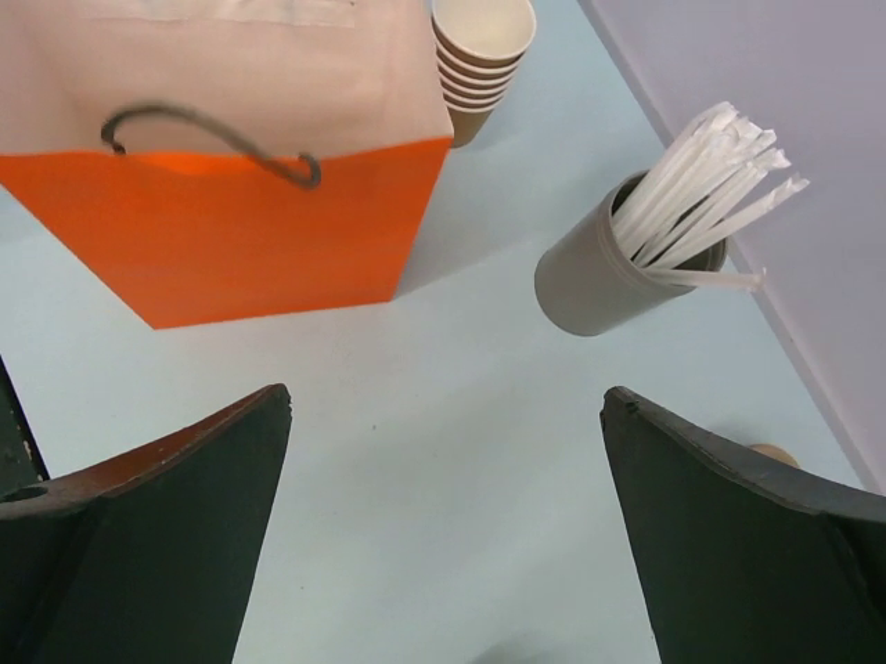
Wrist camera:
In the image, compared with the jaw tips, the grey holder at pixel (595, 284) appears higher.
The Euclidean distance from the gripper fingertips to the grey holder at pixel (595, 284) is 13.4 in.
